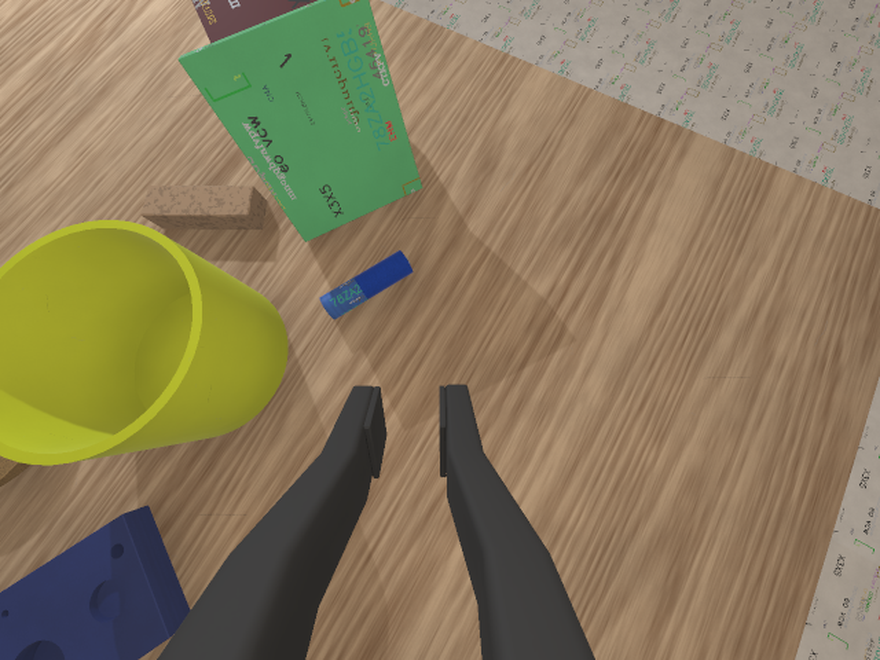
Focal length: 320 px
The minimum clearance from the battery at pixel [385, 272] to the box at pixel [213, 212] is 80 millimeters.
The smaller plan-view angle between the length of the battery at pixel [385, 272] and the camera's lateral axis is 33°.
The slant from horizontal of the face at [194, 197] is 0°.
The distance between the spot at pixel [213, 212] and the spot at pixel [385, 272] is 134 millimeters.
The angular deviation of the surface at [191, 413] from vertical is 1°.
